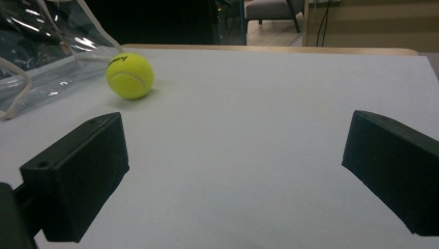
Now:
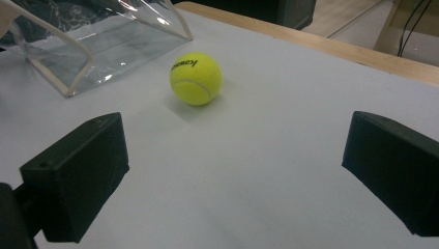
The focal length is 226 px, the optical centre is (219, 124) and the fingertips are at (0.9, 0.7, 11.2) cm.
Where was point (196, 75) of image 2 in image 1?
[127, 66]
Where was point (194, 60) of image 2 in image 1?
[124, 56]
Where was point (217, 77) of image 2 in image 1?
[148, 68]
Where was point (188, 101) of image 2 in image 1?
[125, 93]
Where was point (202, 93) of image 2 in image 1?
[136, 83]
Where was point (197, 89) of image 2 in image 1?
[130, 78]
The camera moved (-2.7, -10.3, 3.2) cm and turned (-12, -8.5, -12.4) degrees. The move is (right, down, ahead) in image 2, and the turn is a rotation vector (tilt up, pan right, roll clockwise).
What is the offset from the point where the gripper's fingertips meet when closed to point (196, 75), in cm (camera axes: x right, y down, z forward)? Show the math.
In image 1: (127, 66)
Lens distortion: small
Without the rotation = (127, 66) rotated by (12, 8.5, 12.4) degrees = (178, 0)
Parallax in y = 0 - 75 = -75 px
Pixels from centre = 0 - 124 = -124 px
Depth = (focal length · move down - pixels from centre · move ahead) / parallax = (226 · (-10.3) - (-124) · 3.2) / (-75) = (-2327.8 - (-396.8)) / (-75) = -1931 / (-75) = 25.7 cm
Right of the camera = (x - centre x) · depth / focal length = (196 - 219) · 25.7 / 226 = -2.6 cm
Down from the camera = (y - centre y) · depth / focal length = (75 - 124) · 25.7 / 226 = -5.6 cm
From the fingertips = (right, down, depth) - fingertips = (-2.6, -5.6, 25.7) - (0.9, 0.7, 11.2) = (-3.5, -6.3, 14.5) cm
Is that point where the fingertips would close? no
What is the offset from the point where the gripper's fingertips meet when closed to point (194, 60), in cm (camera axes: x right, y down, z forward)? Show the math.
In image 1: (124, 56)
Lens distortion: small
Without the rotation = (124, 56) rotated by (12, 8.5, 12.4) degrees = (177, -12)
Parallax in y = -12 - 60 = -72 px
Pixels from centre = -12 - 124 = -136 px
Depth = (focal length · move down - pixels from centre · move ahead) / parallax = (226 · (-10.3) - (-136) · 3.2) / (-72) = (-2327.8 - (-435.2)) / (-72) = -1892.6 / (-72) = 26.3 cm
Right of the camera = (x - centre x) · depth / focal length = (194 - 219) · 26.3 / 226 = -2.9 cm
Down from the camera = (y - centre y) · depth / focal length = (60 - 124) · 26.3 / 226 = -7.4 cm
From the fingertips = (right, down, depth) - fingertips = (-2.9, -7.4, 26.3) - (0.9, 0.7, 11.2) = (-3.8, -8.1, 15.1) cm
Is that point where the fingertips would close? no
